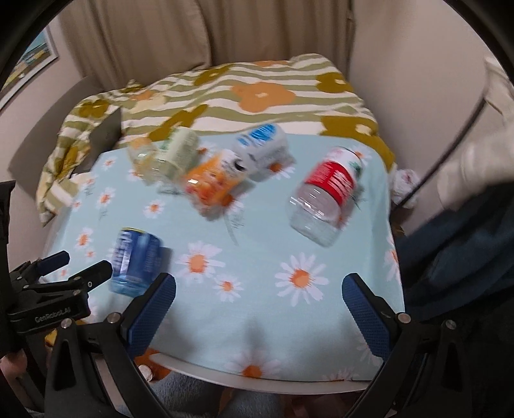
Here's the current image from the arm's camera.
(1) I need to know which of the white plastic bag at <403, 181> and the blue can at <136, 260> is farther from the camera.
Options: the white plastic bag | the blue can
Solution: the white plastic bag
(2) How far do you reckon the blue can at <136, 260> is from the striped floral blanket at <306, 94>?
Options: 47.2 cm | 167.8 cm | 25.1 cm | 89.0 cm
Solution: 89.0 cm
